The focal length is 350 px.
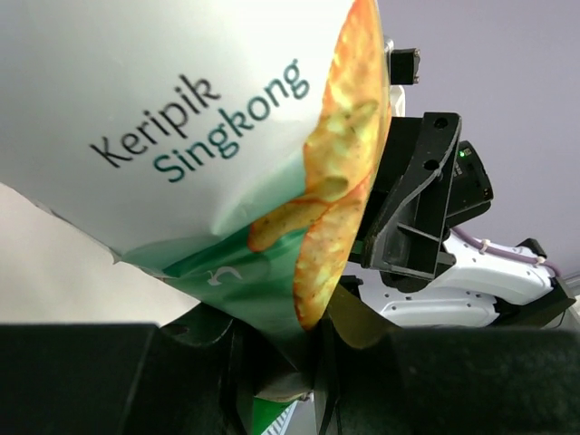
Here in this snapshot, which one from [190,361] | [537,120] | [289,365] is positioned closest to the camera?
[190,361]

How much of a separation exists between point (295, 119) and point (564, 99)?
0.736 meters

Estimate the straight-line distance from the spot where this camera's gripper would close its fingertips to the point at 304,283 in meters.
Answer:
0.066

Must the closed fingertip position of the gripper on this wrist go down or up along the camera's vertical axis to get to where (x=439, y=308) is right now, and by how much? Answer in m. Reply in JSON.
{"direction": "down", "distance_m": 0.095}

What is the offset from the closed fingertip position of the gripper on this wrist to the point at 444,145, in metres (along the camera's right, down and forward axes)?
(0.089, -0.062, 0.051)

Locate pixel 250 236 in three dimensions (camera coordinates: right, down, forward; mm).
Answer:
(-9, 3, 76)

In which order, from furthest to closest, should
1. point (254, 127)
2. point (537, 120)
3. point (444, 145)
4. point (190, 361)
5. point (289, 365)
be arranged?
point (537, 120) → point (444, 145) → point (289, 365) → point (254, 127) → point (190, 361)

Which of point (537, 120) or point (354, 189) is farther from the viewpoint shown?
point (537, 120)

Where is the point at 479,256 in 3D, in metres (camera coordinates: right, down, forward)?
(0.209, 0.039, 0.389)

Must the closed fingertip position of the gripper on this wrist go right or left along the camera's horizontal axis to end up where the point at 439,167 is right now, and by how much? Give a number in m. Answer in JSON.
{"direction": "right", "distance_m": 0.084}

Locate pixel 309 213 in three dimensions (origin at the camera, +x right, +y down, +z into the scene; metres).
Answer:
(0.004, -0.002, 0.077)

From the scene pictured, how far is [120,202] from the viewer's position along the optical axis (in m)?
0.068

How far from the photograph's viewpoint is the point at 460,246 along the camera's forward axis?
1.254 feet

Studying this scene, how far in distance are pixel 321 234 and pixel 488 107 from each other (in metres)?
0.680

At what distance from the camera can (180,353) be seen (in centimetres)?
4.2

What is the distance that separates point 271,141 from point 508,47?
694mm

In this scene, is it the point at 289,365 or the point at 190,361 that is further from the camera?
the point at 289,365

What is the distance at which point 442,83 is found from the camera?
628 mm

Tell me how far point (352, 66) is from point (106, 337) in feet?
0.212

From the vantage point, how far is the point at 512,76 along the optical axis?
601 millimetres

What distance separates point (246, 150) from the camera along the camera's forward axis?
2.65 inches

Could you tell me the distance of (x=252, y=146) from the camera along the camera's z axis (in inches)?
2.65

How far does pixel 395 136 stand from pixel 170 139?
19.3cm

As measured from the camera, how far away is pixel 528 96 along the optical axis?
611mm

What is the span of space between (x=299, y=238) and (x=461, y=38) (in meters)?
0.677

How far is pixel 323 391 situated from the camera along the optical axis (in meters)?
0.078

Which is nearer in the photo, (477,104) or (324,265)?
(324,265)
